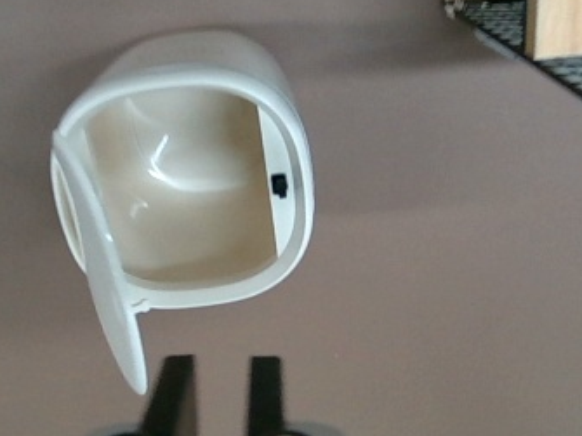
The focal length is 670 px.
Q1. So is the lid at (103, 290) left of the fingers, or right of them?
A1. left

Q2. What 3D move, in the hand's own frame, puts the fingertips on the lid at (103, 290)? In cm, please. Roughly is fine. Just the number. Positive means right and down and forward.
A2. (-7, 4, 17)

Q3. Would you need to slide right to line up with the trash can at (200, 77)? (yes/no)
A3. no

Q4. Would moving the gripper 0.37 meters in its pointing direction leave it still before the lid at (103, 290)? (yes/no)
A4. no

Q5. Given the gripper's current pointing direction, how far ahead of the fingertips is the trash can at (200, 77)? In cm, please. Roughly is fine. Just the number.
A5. 18

